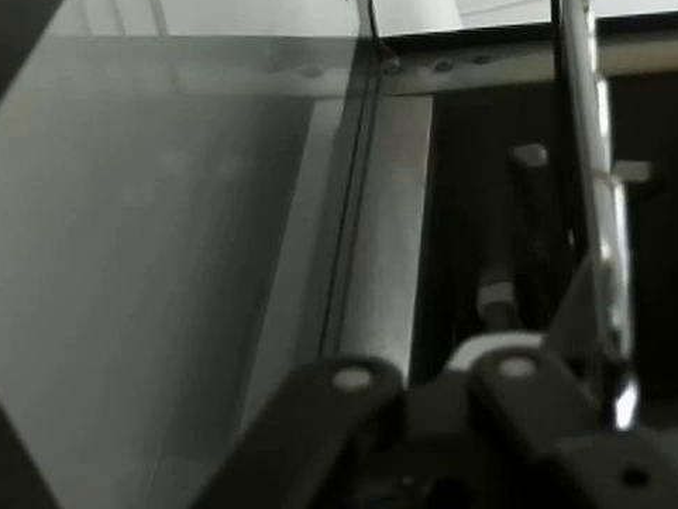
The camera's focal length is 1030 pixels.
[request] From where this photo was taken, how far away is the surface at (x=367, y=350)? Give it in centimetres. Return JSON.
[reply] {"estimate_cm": 30}
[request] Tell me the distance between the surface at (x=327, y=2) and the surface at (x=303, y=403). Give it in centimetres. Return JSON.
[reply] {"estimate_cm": 24}
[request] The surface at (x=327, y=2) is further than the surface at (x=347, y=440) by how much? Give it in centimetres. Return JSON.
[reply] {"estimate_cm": 23}
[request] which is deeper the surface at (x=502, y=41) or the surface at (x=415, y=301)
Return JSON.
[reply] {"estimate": "surface at (x=502, y=41)"}
